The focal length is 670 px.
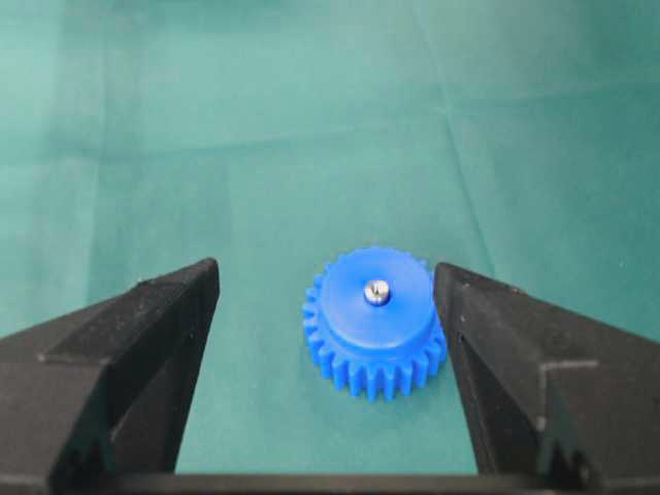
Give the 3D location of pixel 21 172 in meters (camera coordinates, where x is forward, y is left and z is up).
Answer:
(0.456, 0.208, 0.058)

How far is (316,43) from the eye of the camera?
0.51 meters

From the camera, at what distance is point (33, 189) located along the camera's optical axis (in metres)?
0.45

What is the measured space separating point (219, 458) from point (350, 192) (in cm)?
18.2

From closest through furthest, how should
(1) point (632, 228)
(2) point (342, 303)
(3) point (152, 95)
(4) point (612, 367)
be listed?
(4) point (612, 367) < (2) point (342, 303) < (1) point (632, 228) < (3) point (152, 95)

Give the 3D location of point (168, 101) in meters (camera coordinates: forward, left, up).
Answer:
(0.484, 0.114, 0.112)

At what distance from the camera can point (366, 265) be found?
13.65 inches

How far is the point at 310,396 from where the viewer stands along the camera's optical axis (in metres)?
0.36

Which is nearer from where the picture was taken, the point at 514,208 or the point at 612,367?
the point at 612,367

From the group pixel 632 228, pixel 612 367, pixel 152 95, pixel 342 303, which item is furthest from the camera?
pixel 152 95

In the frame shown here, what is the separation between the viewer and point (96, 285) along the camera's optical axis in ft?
1.32

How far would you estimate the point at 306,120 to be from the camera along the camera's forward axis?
0.47 metres

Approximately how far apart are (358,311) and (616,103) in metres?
0.25

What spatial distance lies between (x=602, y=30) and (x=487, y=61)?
91 mm

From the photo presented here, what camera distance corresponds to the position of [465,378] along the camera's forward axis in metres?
0.14

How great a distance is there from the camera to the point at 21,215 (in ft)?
1.43

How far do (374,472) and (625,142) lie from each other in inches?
10.59

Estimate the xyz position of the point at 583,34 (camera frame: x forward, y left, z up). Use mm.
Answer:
(492, -189, 164)

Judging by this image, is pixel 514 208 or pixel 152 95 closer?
pixel 514 208

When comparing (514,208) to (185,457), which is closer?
(185,457)

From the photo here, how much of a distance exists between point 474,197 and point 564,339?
0.33m

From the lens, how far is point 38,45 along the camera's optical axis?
528 millimetres

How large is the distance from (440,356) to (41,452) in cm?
28.5
